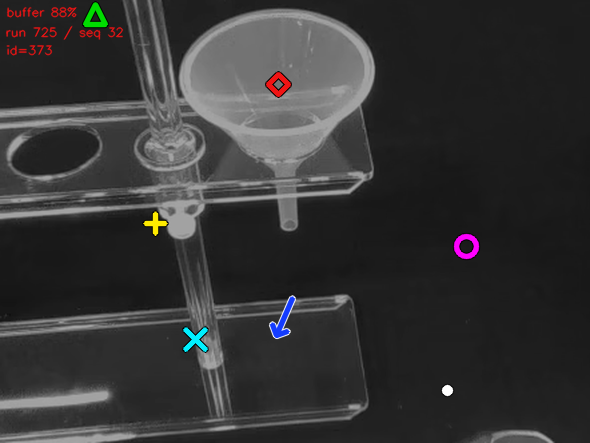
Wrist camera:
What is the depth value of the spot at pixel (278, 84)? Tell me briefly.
It's 0.41 metres away.
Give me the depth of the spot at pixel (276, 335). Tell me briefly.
I'd say 0.55 metres.
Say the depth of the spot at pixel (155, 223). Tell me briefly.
The spot at pixel (155, 223) sits about 0.64 metres away.
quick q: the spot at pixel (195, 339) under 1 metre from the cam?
yes
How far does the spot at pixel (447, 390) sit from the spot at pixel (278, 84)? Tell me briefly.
Around 0.23 metres, point to point.
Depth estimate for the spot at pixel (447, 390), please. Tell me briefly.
The camera is 0.52 metres from the spot at pixel (447, 390).
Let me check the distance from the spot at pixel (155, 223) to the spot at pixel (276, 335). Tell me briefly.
Somewhere around 0.15 metres.
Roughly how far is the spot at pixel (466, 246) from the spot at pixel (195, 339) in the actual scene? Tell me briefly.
~0.22 metres
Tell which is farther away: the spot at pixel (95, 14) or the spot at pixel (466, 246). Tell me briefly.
The spot at pixel (95, 14) lies farther out.
